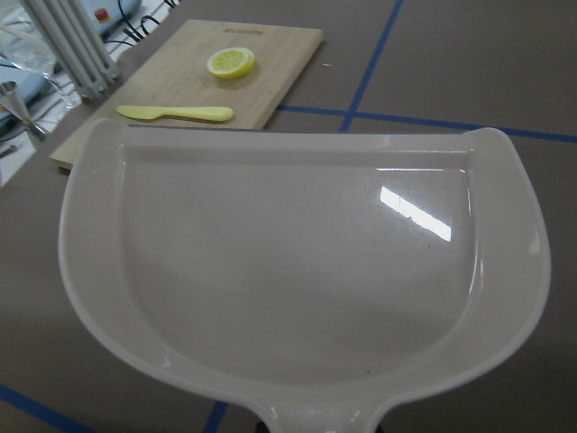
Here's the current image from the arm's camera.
Looking through the camera, the surface at [408, 60] is about 54 cm away.
The surface at [24, 299] is at a depth of 42 cm.
The surface at [152, 398] appears at a camera distance of 34 cm.
Between the surface at [546, 78] and the surface at [123, 133], the more distant from the lens is the surface at [546, 78].
The image puts the surface at [163, 104] at a depth of 55 cm.
The actual distance between the surface at [24, 299] and the surface at [152, 398] is close to 19 cm.
The camera depth at the surface at [230, 202] is 24 cm.
